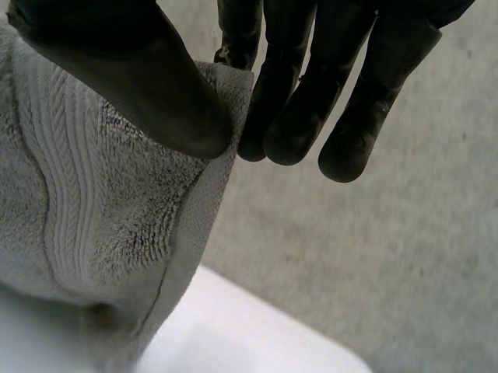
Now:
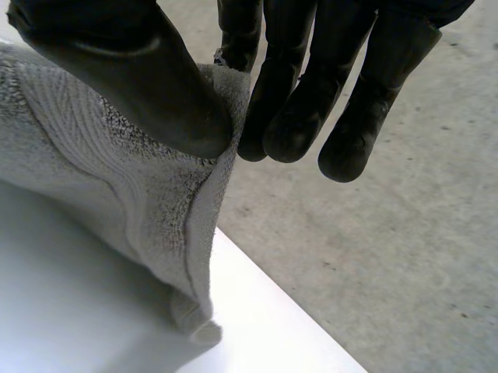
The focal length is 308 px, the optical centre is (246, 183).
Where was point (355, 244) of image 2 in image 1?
[311, 231]
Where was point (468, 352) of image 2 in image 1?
[431, 305]
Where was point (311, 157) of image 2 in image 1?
hidden
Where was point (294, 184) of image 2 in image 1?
[240, 185]
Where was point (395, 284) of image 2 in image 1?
[356, 260]
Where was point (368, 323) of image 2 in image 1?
[340, 304]
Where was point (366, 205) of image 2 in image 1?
[314, 191]
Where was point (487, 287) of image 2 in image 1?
[435, 241]
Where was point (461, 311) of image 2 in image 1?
[419, 270]
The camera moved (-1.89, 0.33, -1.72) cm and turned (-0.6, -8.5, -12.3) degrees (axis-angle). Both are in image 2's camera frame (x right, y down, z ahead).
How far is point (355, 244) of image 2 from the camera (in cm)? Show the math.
Same point in image 1: (311, 231)
Lens distortion: small
Without the rotation = (311, 231) rotated by (0.6, 8.5, 12.3) degrees = (348, 248)
Shift in x = 348 − 355 = -7 px, too small to triangulate
Estimated depth ≈ 60.7 cm
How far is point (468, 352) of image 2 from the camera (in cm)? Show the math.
Same point in image 1: (431, 305)
Lens distortion: small
Without the rotation = (431, 305) rotated by (0.6, 8.5, 12.3) degrees = (464, 359)
Shift in y = 359 − 352 = 7 px, too small to triangulate
Estimated depth ≈ 55.0 cm
